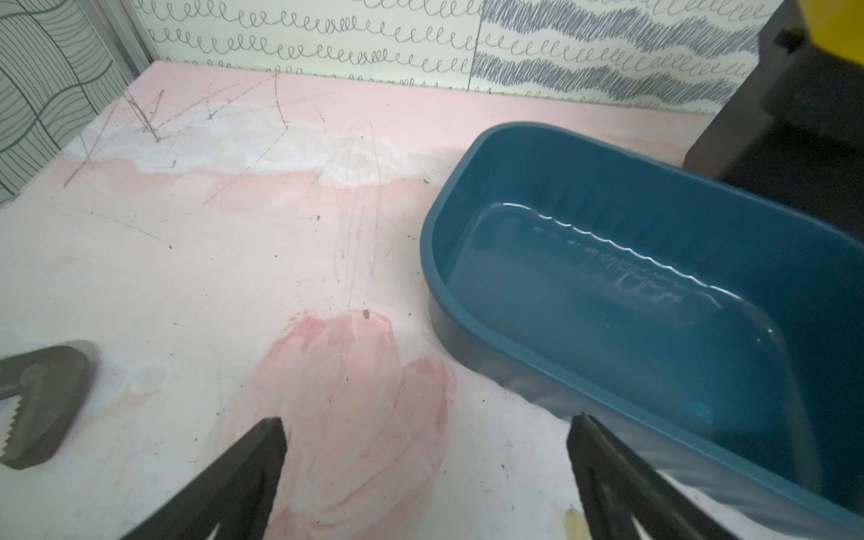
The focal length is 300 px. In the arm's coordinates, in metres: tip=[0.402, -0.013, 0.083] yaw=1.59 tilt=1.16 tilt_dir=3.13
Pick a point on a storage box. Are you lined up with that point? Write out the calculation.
Storage box: pixel (430, 252)
Spot straight below the gripper: (416, 467)
Offset right in the picture ≈ 0.002 m
Offset up in the picture ≈ 0.068 m
Picture right, in the arm's axes = (cos(yaw), sin(yaw)) = (cos(1.59), sin(1.59)) = (-0.019, 1.000)
Picture up, in the arm's axes = (-sin(yaw), cos(yaw)) = (-1.000, -0.019)
Move = offset right × picture right + offset up × picture up = 0.002 × (-0.019, 1.000) + 0.068 × (-1.000, -0.019) = (-0.068, 0.001) m
Goal = tip + move = (0.402, -0.013) + (-0.068, 0.001) = (0.334, -0.012) m
Length of the move = √((-0.068)² + 0.001²) = 0.068 m
Lined up (within 0.02 m)? 0.068 ≥ 0.02, so no
